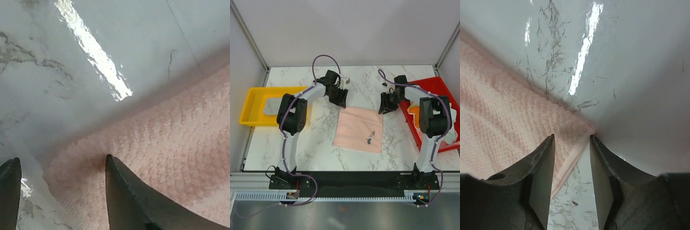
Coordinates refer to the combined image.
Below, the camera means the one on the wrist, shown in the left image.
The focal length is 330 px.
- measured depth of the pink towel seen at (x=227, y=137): 18.6 centimeters.
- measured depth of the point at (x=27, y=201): 15.6 centimeters.
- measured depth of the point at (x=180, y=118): 16.7 centimeters.
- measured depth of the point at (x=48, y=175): 15.4 centimeters.
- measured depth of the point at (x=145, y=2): 14.8 centimeters.
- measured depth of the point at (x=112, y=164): 13.5 centimeters.
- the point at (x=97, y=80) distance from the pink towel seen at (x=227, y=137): 8.2 centimeters.
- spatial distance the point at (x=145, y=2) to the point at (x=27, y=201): 10.8 centimeters.
